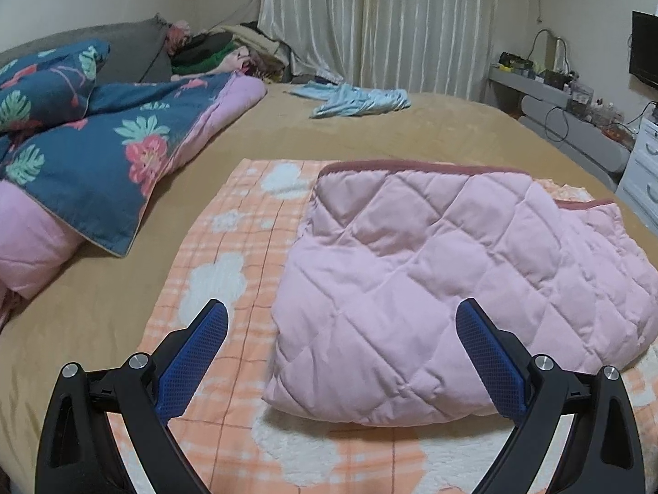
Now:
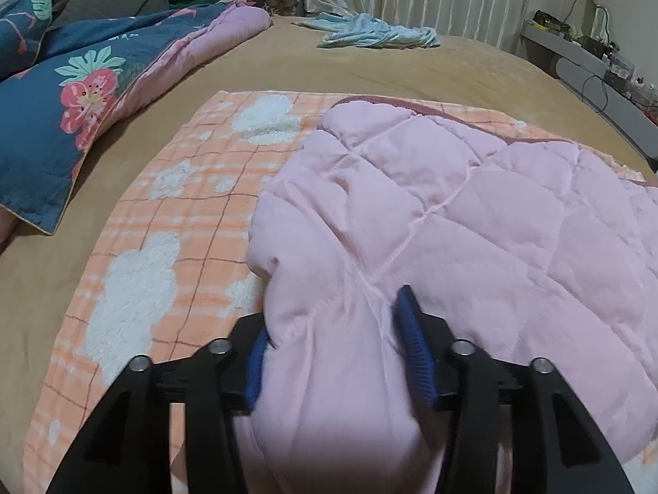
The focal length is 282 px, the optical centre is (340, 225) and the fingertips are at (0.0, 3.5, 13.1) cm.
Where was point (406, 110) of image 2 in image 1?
[382, 171]
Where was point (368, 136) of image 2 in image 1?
[354, 194]
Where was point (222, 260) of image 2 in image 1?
[275, 265]
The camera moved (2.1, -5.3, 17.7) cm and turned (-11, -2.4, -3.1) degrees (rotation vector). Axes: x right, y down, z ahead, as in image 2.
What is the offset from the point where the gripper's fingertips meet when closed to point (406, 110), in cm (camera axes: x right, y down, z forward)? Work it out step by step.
Match in image 1: (382, 171)
Lens distortion: too large to triangulate
Depth by eye ~ 21.1 cm
Right of the camera ~ 5.4 cm
Down from the camera ~ -9.4 cm
From the fingertips = (right, down, depth) - fingertips = (5.4, -9.4, 21.1) - (0.0, 3.5, 13.1) = (5.4, -12.9, 8.0) cm
Between the fingers? no
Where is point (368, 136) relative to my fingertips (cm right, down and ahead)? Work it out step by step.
Match in image 1: (354, 194)
Lens distortion: small
Without the rotation = (354, 194) rotated by (11, 2.4, 3.1) degrees = (370, 138)
Disparity in x = 370 - 368 = 2 px, too small to triangulate
Depth by eye ~ 18.8 cm
Right of the camera ~ 1.9 cm
Down from the camera ~ -6.1 cm
From the fingertips = (right, down, depth) - fingertips = (1.9, -6.1, 18.8) - (0.0, 3.5, 13.1) = (1.9, -9.6, 5.7) cm
Between the fingers? no
